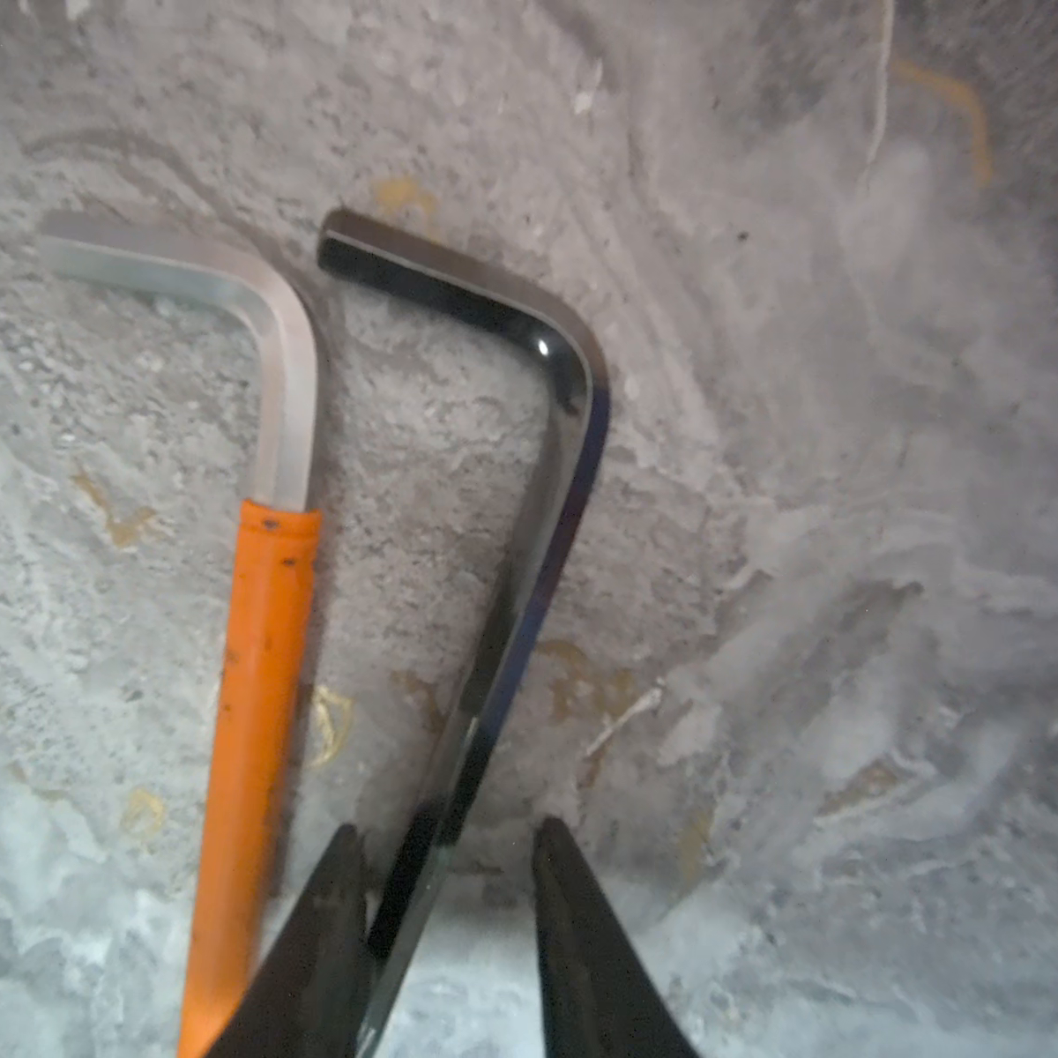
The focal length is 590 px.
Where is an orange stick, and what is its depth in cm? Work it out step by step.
Position in the image: (277, 534)
Endpoints: (209, 778), (282, 787)
Size in pixels = sqrt((282 - 209)**2 + (787 - 778)**2) = 74 px
Actual size ~ 1.1 cm
Distance from the camera = focal length * actual size / size in pixels = 590 * 1.1 / 74 = 8.8 cm
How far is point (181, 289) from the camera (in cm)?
8.7
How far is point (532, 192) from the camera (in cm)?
8.3
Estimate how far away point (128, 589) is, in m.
0.10
